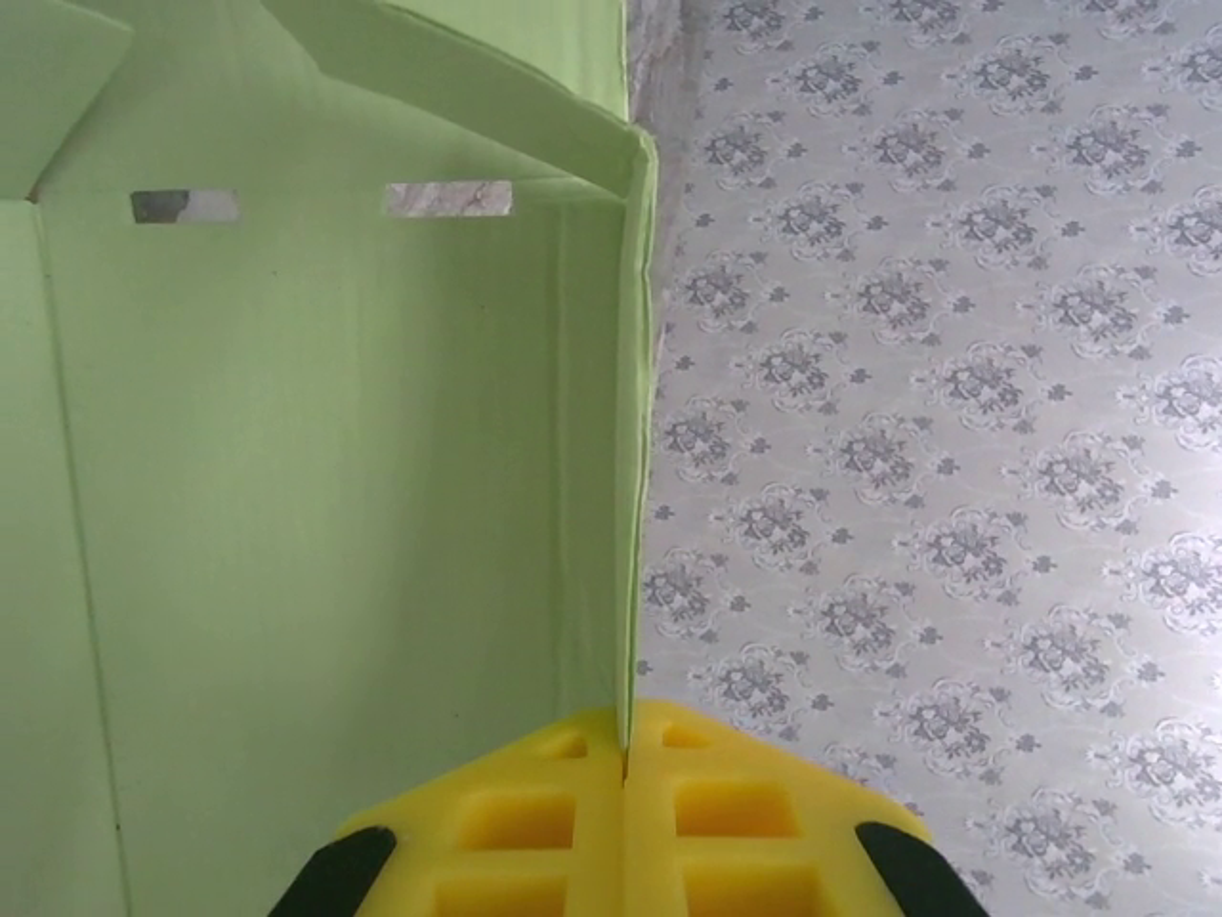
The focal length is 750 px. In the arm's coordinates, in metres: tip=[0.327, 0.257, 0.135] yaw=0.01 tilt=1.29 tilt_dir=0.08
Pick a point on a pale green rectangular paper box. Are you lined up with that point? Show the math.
Pale green rectangular paper box: pixel (325, 438)
Going straight down, the gripper lands at: (37, 627)
Offset right in the picture ≈ 0.032 m
Offset up in the picture ≈ 0.024 m
Picture right, in the arm's axes = (cos(yaw), sin(yaw)) = (cos(0.01), sin(0.01)) = (1.000, 0.010)
Picture up, in the arm's axes = (-sin(yaw), cos(yaw)) = (-0.010, 1.000)
Move = offset right · picture right + offset up · picture up = 0.032 · (1.000, 0.010) + 0.024 · (-0.010, 1.000) = (0.032, 0.024) m
Target = tip + move = (0.327, 0.257) + (0.032, 0.024) = (0.359, 0.281) m
Length of the move = √(0.032² + 0.024²) = 0.040 m
Lined up (within 0.02 m)? 0.040 ≥ 0.02, so no
